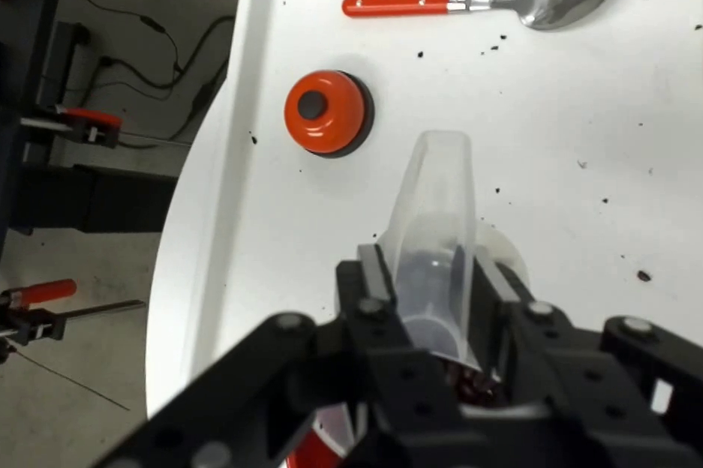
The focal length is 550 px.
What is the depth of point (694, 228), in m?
0.349
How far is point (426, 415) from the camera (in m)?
0.089
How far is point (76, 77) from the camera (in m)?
1.633
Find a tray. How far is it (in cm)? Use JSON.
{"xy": [635, 170], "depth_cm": 36.2}
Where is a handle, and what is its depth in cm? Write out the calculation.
Pixel: (362, 5)
Edges: (342, 6), (449, 6)
Apparent span = 449 - 342 = 107 px
Real span ≈ 8.3 cm
Distance = focal length × real span / apparent span = 550 × 8.3 / 107 = 42.7 cm
